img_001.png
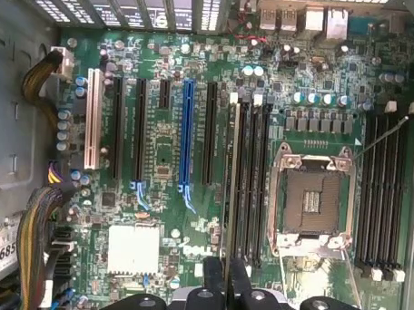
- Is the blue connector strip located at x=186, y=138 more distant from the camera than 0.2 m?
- yes
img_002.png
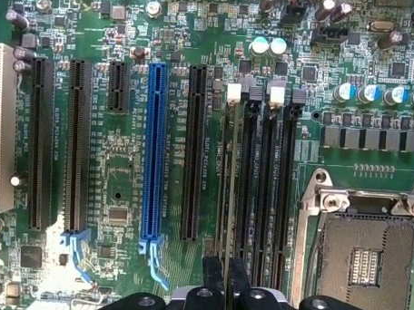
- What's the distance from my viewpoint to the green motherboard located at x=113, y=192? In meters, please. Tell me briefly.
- Roughly 0.190 m from the viewpoint.
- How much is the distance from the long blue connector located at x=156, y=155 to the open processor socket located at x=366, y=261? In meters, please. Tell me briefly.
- Roughly 0.125 m in a straight line.
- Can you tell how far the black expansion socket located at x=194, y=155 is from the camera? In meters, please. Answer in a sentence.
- I'd estimate 0.185 m.
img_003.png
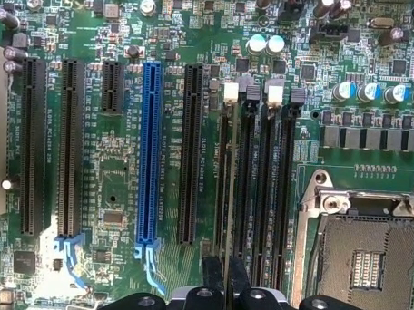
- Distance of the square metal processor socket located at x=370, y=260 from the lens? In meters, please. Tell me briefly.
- Depth: 0.187 m.
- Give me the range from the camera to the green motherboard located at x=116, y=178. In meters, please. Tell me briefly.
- Roughly 0.185 m from the viewpoint.
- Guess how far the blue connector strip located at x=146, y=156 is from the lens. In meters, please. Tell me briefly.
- 0.176 m, roughly.
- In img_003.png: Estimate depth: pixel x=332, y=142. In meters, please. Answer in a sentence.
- I'd estimate 0.182 m.
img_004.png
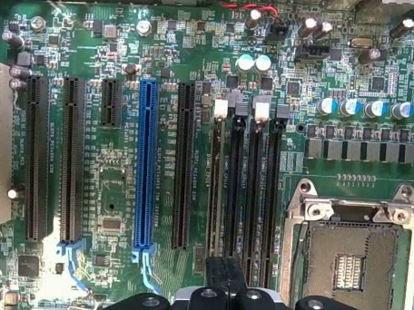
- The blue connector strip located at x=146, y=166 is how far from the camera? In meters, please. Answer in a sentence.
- It's roughly 0.190 m from the lens.
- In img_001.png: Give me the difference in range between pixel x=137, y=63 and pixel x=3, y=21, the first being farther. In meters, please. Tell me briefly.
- Close to 0.083 m.
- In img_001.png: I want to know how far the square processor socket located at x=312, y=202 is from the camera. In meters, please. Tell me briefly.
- 0.323 m, roughly.
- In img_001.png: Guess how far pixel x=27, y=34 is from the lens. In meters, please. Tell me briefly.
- About 0.265 m.
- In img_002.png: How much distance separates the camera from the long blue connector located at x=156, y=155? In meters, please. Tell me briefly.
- 0.182 m.
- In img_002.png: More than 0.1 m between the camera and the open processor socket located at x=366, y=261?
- yes
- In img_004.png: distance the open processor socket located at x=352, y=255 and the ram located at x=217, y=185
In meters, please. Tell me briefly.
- Close to 0.085 m.
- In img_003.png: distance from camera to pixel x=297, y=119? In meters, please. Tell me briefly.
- Roughly 0.185 m from the viewpoint.
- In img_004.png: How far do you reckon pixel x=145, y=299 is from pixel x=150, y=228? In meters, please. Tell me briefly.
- approx 0.088 m
